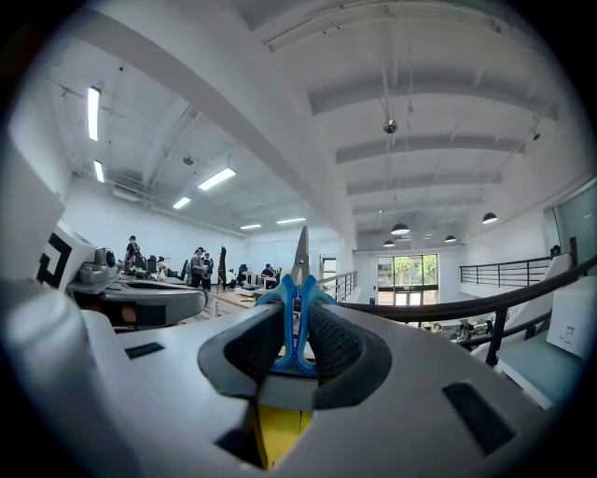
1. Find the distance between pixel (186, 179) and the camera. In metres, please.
Estimated at 3.770 m.
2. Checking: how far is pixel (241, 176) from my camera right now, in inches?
That's 153.0 in.
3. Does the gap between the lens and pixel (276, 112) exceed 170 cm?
No.
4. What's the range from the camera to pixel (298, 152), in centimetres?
Around 149.8 cm.
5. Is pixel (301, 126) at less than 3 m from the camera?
Yes.
